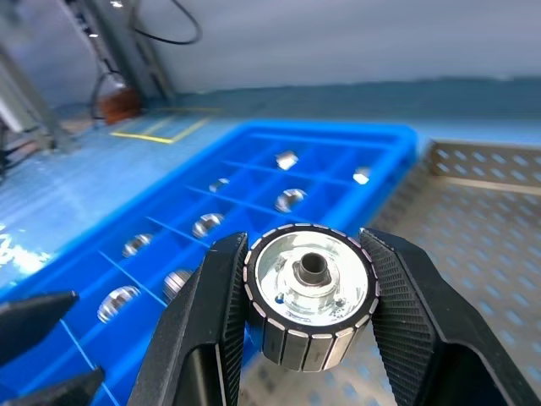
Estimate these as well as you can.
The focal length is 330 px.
camera-to-metal rollers near column 312, row 292 distance (cm) = 8
the spot at column 101, row 145 depth from viewpoint (cm) = 82
the spot at column 209, row 195 depth value (cm) = 36
sensor-to-spot at column 332, row 188 distance (cm) = 31
Euclidean the metal rollers near column 312, row 292–the spot at column 332, row 188 (cm) = 24
the spot at column 178, row 306 depth (from camera) (cm) = 7
depth to the spot at column 114, row 303 (cm) = 28
